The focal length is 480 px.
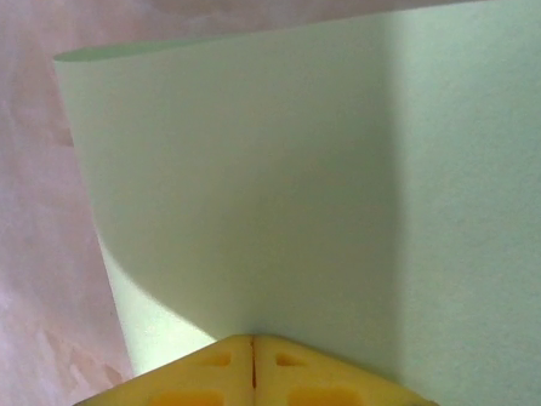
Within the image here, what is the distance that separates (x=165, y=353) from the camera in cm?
10.3

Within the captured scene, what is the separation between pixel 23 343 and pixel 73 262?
0.218ft

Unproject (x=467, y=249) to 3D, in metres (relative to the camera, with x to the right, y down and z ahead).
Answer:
(0.025, 0.006, 0.062)

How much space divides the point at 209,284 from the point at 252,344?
13 millimetres

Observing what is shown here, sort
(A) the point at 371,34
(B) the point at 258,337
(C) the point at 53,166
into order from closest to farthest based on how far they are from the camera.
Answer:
(A) the point at 371,34 < (B) the point at 258,337 < (C) the point at 53,166

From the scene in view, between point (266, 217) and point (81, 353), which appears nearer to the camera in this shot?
point (266, 217)

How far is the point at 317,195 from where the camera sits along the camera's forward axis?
0.07 meters

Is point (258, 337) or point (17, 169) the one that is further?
point (17, 169)

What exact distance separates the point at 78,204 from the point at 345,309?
84 mm

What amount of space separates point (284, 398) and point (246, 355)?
0.043 ft

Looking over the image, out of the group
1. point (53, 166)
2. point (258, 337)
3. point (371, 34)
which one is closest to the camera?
point (371, 34)

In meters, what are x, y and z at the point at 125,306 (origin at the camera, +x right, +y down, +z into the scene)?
(-0.033, 0.023, 0.108)

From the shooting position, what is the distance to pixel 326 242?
0.07 meters

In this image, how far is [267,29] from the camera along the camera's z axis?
76 millimetres

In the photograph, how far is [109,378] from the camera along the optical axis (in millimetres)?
139

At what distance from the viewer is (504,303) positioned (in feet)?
0.20

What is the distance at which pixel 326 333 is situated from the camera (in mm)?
79

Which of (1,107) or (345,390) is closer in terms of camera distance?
(345,390)

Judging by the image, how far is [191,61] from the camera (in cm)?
7.3

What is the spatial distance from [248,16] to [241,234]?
36 mm

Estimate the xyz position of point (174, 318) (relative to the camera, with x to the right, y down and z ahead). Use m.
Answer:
(-0.020, 0.023, 0.097)

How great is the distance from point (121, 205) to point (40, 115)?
0.05 meters

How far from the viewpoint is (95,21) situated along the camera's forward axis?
103 mm
